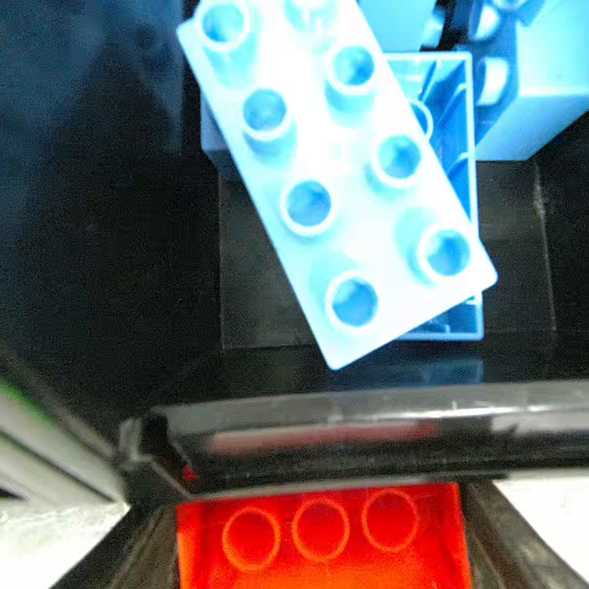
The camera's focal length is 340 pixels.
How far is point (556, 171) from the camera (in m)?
0.10
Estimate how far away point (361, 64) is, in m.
0.06
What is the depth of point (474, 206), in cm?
7.7
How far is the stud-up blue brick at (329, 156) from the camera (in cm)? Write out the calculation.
True size: about 3.1 cm
Edge pixels: (250, 194), (415, 117)
Size in pixels = sqrt((415 - 250)^2 + (194 - 117)^2) = 182 px
Distance = focal length * true size / size in pixels = 340 * 3.1 / 182 = 5.8 cm
